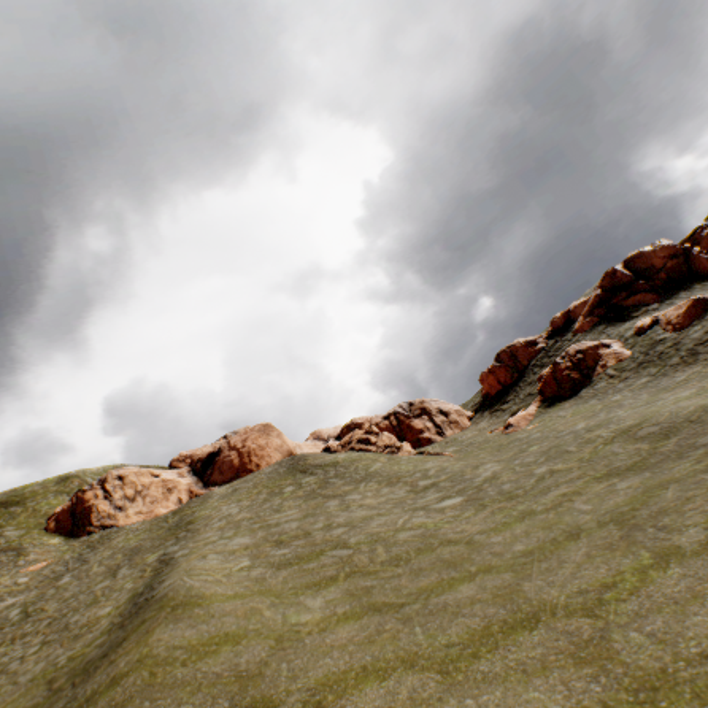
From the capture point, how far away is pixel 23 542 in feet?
141

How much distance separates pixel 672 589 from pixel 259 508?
24.0 meters

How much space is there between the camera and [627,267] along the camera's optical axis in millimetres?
43930

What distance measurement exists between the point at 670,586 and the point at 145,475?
49476 mm

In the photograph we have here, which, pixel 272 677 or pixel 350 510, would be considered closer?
pixel 272 677

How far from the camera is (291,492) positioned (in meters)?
31.7

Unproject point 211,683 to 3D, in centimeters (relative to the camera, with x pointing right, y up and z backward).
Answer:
(-319, -737, -1092)

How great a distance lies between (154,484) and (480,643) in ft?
147

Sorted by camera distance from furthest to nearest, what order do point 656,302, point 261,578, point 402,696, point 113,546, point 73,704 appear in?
1. point 656,302
2. point 113,546
3. point 261,578
4. point 73,704
5. point 402,696

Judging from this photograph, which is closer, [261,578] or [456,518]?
[261,578]

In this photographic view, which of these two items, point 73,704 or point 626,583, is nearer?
point 626,583

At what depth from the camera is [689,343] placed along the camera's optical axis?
95.6 feet

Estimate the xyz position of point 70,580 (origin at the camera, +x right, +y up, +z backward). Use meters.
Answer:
(-17.49, -13.99, -29.93)

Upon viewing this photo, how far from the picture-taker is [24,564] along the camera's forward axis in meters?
37.2

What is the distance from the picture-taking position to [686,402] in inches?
834

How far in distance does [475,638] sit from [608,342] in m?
31.4

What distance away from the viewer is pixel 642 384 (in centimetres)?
2894

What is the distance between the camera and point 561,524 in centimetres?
1493

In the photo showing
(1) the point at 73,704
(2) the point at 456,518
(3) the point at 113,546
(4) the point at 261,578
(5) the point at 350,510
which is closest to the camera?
(1) the point at 73,704

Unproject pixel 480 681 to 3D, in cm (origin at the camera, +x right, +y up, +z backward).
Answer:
(215, -567, -867)

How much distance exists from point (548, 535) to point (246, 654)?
8708 mm

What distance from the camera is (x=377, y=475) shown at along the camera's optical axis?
30925mm

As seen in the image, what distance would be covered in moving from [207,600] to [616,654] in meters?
11.7
